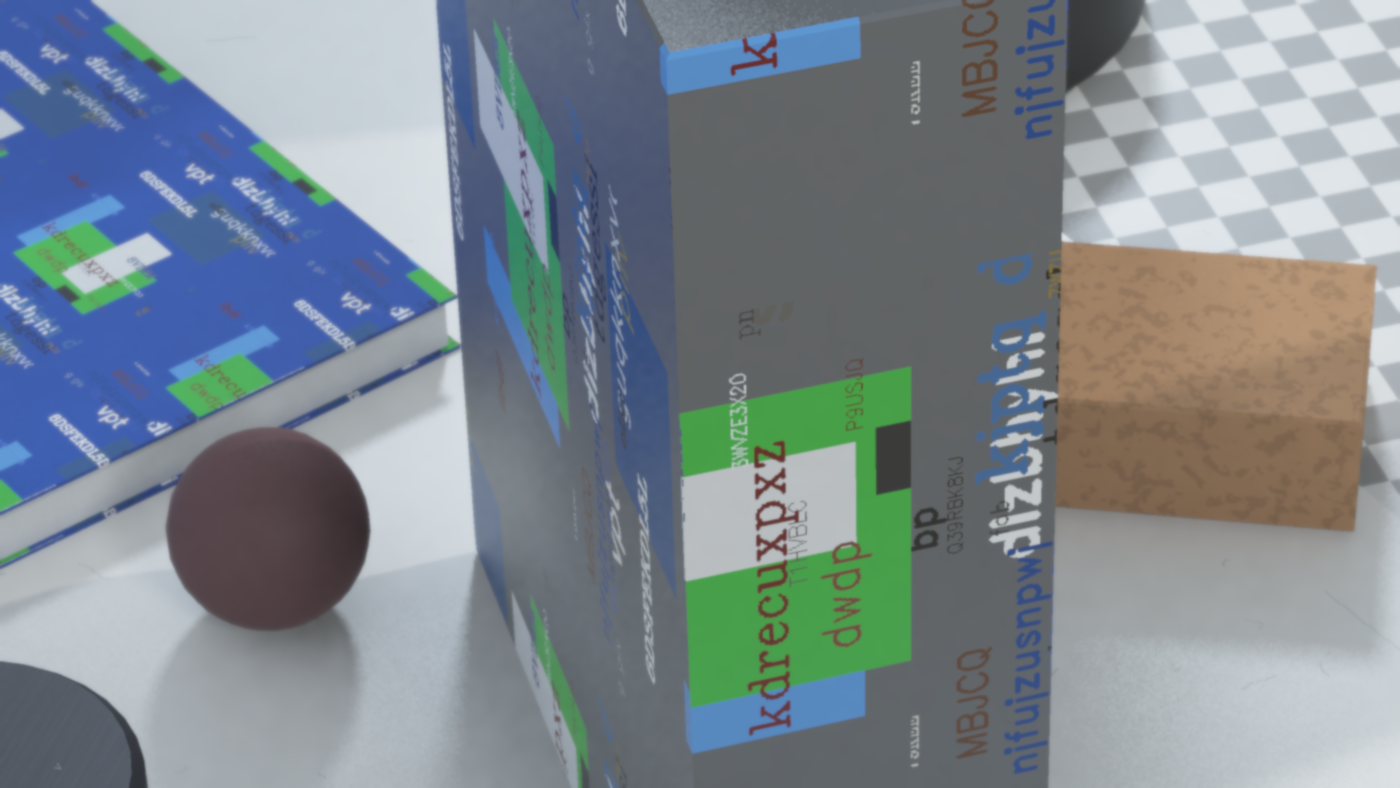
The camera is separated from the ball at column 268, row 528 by 92.1 centimetres.
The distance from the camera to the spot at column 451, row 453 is 98.9 centimetres.
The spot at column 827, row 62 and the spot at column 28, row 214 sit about 36.3 centimetres from each other.
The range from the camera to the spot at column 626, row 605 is 81.7 centimetres.
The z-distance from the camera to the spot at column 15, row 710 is 75.2 centimetres.
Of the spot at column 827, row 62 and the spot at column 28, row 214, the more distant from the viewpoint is the spot at column 28, row 214.
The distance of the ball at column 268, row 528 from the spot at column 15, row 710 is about 17.3 centimetres.
